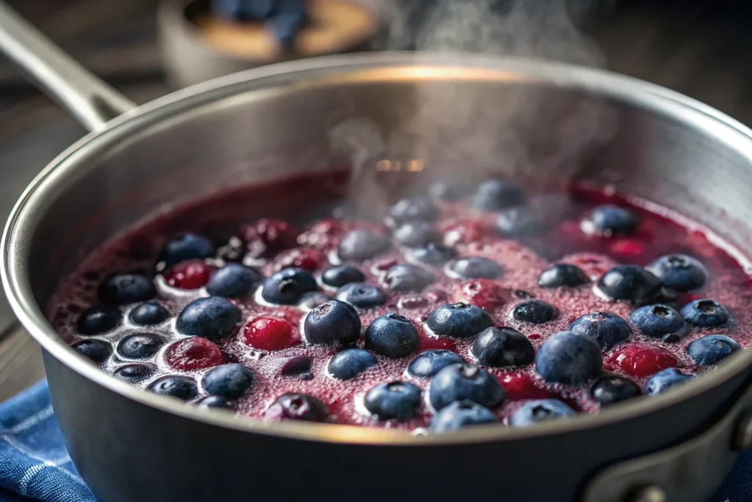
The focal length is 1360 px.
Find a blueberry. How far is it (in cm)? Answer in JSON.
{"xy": [465, 386], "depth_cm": 29.7}
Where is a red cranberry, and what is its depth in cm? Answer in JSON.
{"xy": [642, 359], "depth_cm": 32.0}
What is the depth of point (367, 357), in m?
0.320
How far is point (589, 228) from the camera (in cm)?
40.4
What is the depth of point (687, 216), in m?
0.418
